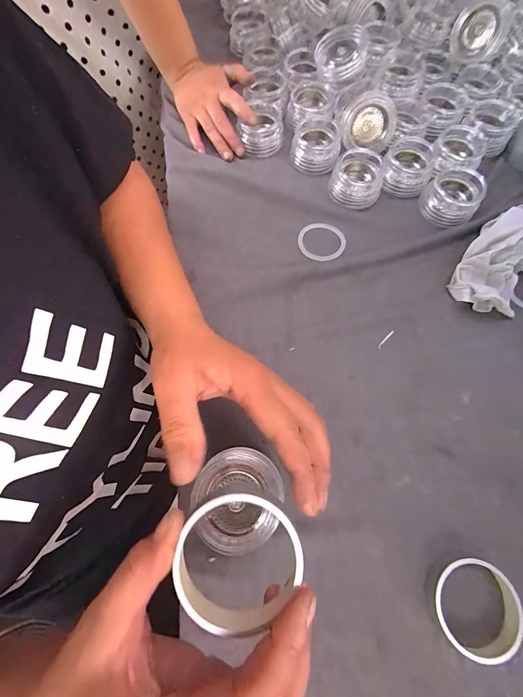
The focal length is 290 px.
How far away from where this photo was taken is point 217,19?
48.9 centimetres

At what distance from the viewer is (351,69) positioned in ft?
1.18

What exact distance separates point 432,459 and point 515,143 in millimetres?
389

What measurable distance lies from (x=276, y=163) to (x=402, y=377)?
1.047ft

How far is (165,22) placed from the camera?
1.146ft

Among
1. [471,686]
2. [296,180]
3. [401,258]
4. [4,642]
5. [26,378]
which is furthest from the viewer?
[296,180]

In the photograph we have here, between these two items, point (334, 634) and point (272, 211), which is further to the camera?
point (272, 211)

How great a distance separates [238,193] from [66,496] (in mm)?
366

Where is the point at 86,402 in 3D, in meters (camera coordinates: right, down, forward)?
(-0.120, 0.037, 0.202)

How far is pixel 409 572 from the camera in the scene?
0.25 metres

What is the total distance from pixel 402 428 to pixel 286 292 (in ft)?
0.60

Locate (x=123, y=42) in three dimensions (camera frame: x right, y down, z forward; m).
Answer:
(-0.206, -0.458, 0.441)

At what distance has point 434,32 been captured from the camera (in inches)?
14.35

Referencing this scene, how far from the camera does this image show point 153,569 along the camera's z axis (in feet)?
0.47

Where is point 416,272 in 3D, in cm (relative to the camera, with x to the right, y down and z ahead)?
(17.5, -8.6, 33.2)

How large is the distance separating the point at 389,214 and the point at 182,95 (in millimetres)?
322

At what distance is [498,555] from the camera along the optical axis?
0.25 m

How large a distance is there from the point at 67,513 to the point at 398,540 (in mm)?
269

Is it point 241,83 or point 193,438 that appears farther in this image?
point 241,83

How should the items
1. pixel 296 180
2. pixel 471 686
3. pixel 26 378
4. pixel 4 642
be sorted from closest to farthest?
pixel 26 378 → pixel 4 642 → pixel 471 686 → pixel 296 180

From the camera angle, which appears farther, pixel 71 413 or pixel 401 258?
pixel 401 258

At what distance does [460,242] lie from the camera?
1.093ft

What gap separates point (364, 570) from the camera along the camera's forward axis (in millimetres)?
251
